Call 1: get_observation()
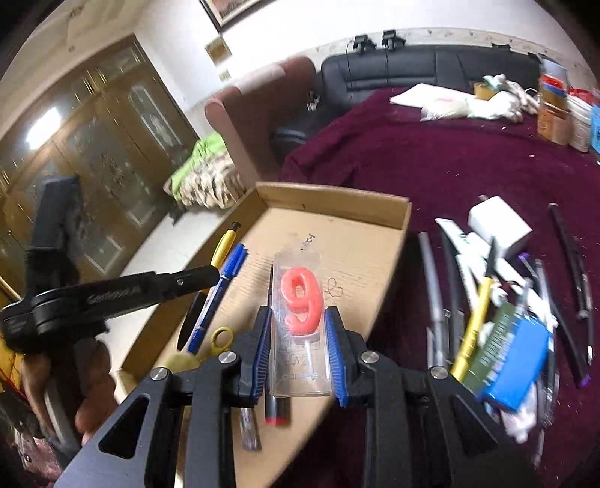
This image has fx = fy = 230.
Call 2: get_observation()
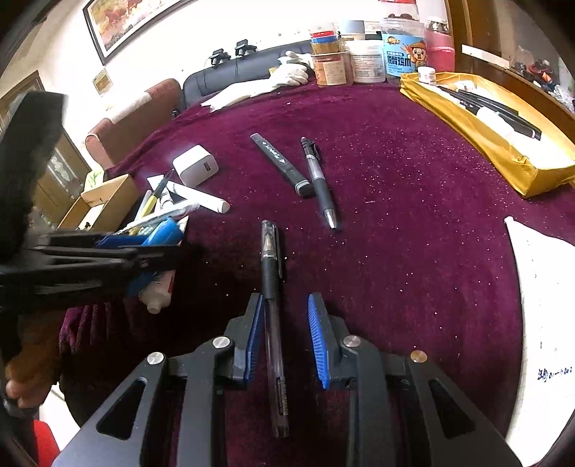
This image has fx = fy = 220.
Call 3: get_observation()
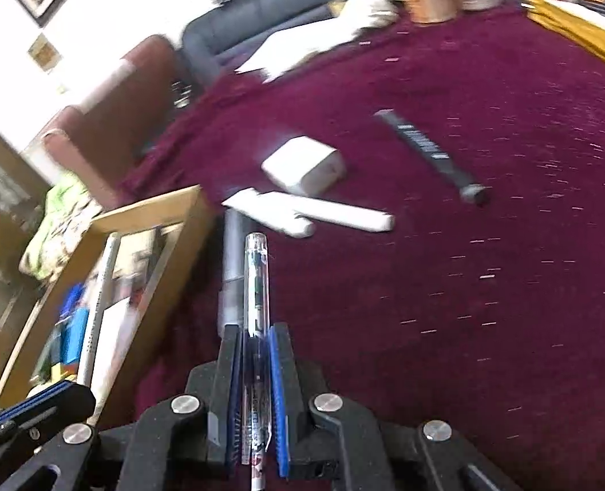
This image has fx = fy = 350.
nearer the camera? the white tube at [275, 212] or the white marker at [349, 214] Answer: the white marker
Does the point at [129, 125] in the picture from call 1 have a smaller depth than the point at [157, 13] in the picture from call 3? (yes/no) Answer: no
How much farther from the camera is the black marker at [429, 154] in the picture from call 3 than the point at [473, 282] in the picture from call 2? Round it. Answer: 15 cm
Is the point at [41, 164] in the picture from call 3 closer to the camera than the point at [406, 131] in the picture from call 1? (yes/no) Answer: no
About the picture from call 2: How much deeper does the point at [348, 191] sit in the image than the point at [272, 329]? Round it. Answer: approximately 7 cm
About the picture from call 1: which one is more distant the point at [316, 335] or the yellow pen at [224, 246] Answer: the yellow pen at [224, 246]
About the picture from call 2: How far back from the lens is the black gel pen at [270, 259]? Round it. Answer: approximately 14 cm
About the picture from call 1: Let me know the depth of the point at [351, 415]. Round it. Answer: approximately 13 cm
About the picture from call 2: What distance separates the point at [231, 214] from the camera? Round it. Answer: approximately 20 cm
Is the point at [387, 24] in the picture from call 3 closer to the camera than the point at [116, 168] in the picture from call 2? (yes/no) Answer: no
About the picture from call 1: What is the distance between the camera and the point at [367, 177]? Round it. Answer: approximately 30 cm
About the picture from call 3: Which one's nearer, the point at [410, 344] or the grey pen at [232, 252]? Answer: the point at [410, 344]
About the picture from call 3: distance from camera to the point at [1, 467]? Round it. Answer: approximately 7 cm
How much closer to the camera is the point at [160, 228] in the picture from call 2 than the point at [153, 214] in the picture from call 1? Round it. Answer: 233 cm
